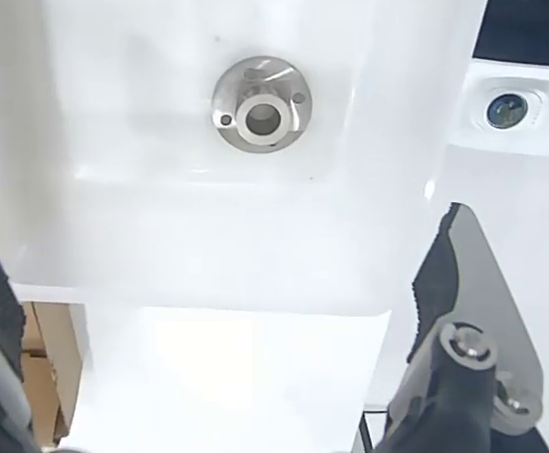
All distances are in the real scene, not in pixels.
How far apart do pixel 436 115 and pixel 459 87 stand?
14mm

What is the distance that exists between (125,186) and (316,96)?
130 millimetres

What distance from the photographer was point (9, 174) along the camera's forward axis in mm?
222

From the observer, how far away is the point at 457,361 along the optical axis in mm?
84

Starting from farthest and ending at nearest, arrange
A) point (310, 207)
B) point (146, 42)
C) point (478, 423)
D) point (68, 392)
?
1. point (68, 392)
2. point (310, 207)
3. point (146, 42)
4. point (478, 423)

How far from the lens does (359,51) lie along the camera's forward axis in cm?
26.0

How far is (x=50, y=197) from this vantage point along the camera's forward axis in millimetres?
275

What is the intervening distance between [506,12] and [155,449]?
680mm

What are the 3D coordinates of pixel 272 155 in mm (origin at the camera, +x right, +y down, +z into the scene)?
(-1, -43, 290)

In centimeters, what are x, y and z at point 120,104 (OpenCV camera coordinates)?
(-8.9, -7.1, 26.2)

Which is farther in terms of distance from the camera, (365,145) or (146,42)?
(365,145)

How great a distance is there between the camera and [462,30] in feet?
0.545

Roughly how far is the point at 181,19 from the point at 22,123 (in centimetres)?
10.3

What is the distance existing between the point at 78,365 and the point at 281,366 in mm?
168

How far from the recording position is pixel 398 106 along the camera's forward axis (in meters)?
0.278

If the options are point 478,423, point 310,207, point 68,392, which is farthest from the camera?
point 68,392

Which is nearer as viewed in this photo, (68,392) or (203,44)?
(203,44)

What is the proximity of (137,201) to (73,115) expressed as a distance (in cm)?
6.8

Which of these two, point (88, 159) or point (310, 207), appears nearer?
point (88, 159)

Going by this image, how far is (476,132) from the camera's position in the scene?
0.681 m

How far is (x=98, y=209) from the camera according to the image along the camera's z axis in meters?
0.300

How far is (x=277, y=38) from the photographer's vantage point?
0.251 meters

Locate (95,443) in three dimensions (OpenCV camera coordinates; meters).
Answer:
(-0.172, 0.210, 0.453)
